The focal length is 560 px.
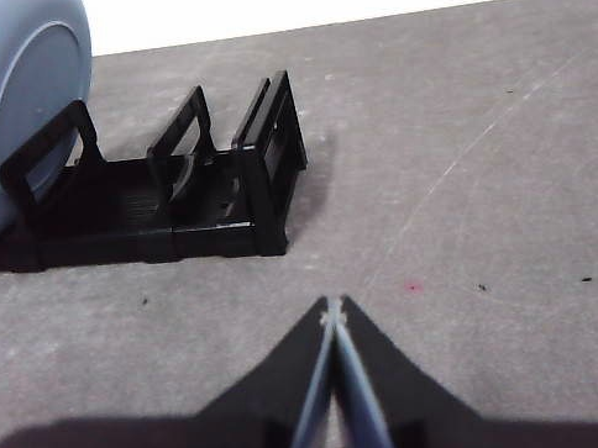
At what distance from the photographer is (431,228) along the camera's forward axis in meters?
0.344

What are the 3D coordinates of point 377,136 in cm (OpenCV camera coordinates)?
(6.5, -7.3, 45.9)

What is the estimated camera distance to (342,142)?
463 millimetres

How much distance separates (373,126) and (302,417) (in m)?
0.413

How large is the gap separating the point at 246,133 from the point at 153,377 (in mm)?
143

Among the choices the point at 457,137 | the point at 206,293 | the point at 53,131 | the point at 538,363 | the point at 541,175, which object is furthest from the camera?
the point at 457,137

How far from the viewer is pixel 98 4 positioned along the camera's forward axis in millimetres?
778

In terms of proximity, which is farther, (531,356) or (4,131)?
(4,131)

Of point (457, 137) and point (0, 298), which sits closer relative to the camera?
point (0, 298)

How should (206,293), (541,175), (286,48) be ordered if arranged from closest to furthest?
(206,293), (541,175), (286,48)

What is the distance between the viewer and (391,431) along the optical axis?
0.074 meters

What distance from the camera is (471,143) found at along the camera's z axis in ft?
1.376

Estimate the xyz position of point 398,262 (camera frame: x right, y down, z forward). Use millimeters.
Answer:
(59, 23, 326)

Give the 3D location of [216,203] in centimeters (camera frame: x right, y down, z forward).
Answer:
(-5.9, -1.5, 40.7)

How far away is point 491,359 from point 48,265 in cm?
29.1

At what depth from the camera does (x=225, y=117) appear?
0.552 meters

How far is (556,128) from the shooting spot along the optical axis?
1.350 feet

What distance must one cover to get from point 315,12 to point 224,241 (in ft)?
1.631

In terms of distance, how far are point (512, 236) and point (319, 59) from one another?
0.384m

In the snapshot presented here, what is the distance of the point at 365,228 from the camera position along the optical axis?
358 mm

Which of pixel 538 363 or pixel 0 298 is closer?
pixel 538 363

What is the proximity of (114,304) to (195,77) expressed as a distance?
0.388m

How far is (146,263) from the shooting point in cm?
37.5
